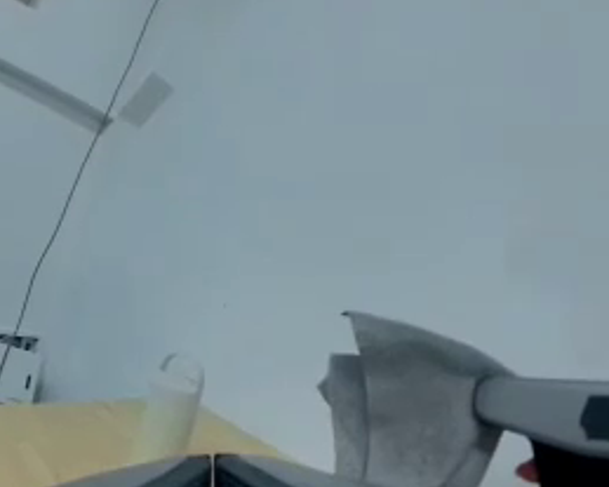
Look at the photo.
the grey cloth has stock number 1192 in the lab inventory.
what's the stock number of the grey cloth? the grey cloth's stock number is 1192.
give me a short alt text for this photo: a gripper's view of a grey cloth and a pale cup near a light wooden surface, with a pale background behind.
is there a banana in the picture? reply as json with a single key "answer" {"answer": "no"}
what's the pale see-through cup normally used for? holding drinks
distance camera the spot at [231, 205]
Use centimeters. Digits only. 85.8
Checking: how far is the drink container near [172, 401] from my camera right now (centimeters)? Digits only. 32.5
